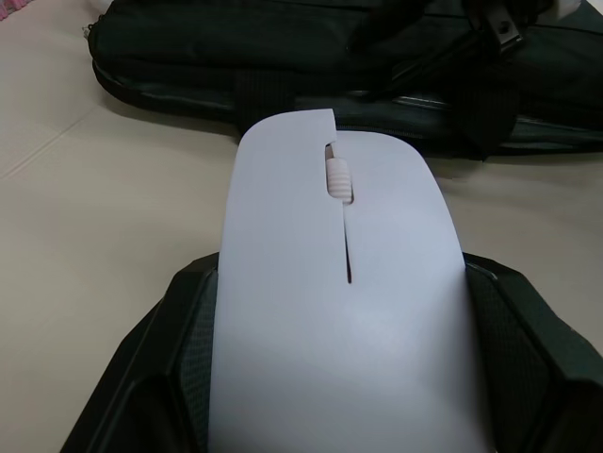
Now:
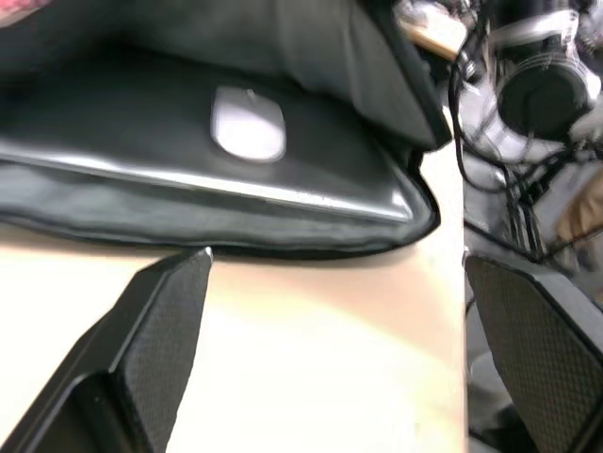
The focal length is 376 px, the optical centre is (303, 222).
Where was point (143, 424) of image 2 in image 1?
on the gripper
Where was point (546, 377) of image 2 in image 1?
on the gripper
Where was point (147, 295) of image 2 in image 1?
on the gripper
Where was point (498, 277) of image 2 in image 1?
on the gripper
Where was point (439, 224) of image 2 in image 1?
out of view
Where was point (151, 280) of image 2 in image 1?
on the gripper
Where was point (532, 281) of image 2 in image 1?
on the gripper
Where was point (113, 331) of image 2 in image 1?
on the gripper
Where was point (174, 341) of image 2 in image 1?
on the gripper
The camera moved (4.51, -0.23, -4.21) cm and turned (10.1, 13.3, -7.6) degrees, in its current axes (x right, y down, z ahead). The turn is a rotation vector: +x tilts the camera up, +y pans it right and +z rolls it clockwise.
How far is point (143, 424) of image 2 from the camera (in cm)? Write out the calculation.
Same point in image 1: it moves with the camera, so can't triangulate
Estimated depth ~ 6.1 cm
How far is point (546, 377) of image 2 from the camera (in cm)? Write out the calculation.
Same point in image 1: it moves with the camera, so can't triangulate
Estimated depth ~ 6.7 cm
